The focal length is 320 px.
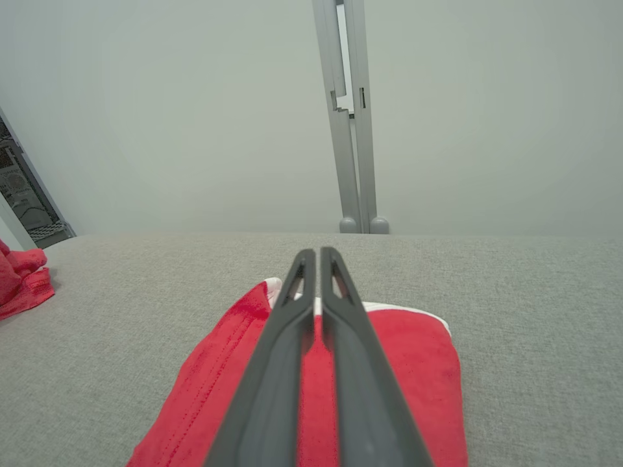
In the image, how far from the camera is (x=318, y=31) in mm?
543

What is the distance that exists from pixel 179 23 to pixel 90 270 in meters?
0.492

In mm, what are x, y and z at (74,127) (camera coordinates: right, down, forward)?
(-628, -282, 820)

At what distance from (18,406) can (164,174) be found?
652mm

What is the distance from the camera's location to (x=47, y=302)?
36.8 cm

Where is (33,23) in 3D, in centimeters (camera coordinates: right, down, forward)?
(-64.7, -49.0, 69.4)

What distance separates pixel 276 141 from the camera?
2.194ft

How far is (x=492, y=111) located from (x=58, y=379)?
0.662 metres

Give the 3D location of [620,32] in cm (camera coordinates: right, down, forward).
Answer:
(43.1, -28.1, 42.5)

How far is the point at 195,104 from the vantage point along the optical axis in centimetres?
68.1

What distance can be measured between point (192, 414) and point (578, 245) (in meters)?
0.377

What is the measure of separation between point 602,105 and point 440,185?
0.862 ft

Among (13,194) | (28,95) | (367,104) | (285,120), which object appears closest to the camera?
(367,104)

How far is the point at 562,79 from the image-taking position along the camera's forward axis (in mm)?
475

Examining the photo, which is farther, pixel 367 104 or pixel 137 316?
pixel 367 104

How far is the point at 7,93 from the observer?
0.832 meters

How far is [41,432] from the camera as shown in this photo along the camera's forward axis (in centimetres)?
22.1

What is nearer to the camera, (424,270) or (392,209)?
(424,270)

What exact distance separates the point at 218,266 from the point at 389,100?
416 mm

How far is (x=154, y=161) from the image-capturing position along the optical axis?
0.798 meters

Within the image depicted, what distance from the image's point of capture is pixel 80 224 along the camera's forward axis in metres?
1.033

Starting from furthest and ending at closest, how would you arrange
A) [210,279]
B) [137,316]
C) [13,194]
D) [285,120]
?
[13,194]
[285,120]
[210,279]
[137,316]
